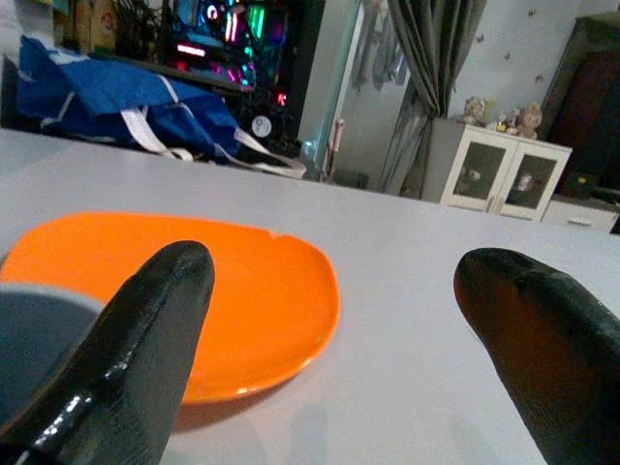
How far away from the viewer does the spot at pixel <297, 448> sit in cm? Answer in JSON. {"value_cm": 18}
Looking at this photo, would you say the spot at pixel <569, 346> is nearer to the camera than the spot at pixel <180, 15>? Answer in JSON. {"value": true}
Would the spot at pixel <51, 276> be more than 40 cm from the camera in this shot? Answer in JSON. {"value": false}
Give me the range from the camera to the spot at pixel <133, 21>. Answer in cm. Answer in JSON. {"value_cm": 109}
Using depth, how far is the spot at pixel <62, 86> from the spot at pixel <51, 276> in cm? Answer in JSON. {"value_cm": 55}
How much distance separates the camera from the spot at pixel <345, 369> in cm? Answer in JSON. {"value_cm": 24}
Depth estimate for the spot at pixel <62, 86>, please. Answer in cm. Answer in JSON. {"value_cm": 65}
